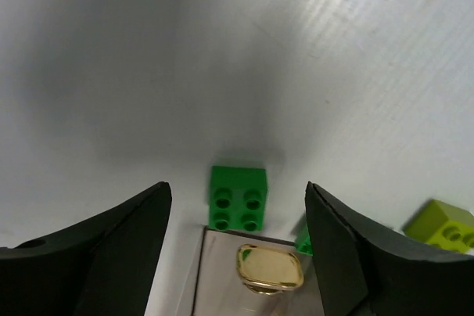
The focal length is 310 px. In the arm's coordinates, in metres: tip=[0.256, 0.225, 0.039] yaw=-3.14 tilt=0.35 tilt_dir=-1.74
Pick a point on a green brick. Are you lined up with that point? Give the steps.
Green brick: pixel (303, 243)
Going straight down, the gripper lands at: (236, 159)
Gap right in the picture ~ 0.040 m
Gap up in the picture ~ -0.054 m
Picture right, in the arm's axes = (cos(yaw), sin(yaw)) = (cos(-3.14), sin(-3.14)) = (-1.000, -0.002)
Picture up, in the arm's axes = (-sin(yaw), cos(yaw)) = (0.002, -1.000)
Move = gap right * picture right + gap up * picture up = 0.040 * (-1.000, -0.002) + (-0.054) * (0.002, -1.000) = (-0.040, 0.054) m
New position = tip + move = (0.256, 0.225) + (-0.040, 0.054) = (0.216, 0.279) m
Length of the move = sqrt((-0.040)**2 + 0.054**2) = 0.067 m
Lined up (within 0.02 m)? 0.067 >= 0.02, so no
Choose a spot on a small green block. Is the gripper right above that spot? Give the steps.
Small green block: pixel (238, 188)
Going straight down, the gripper lands at: (236, 159)
Gap right in the picture ~ 0.001 m
Gap up in the picture ~ -0.006 m
Picture right, in the arm's axes = (cos(yaw), sin(yaw)) = (cos(-3.14), sin(-3.14)) = (-1.000, -0.002)
Picture up, in the arm's axes = (-sin(yaw), cos(yaw)) = (0.002, -1.000)
Move = gap right * picture right + gap up * picture up = 0.001 * (-1.000, -0.002) + (-0.006) * (0.002, -1.000) = (-0.001, 0.006) m
New position = tip + move = (0.256, 0.225) + (-0.001, 0.006) = (0.255, 0.231) m
Length of the move = sqrt((-0.001)**2 + 0.006**2) = 0.006 m
Lined up (within 0.02 m)? 0.006 < 0.02, so yes
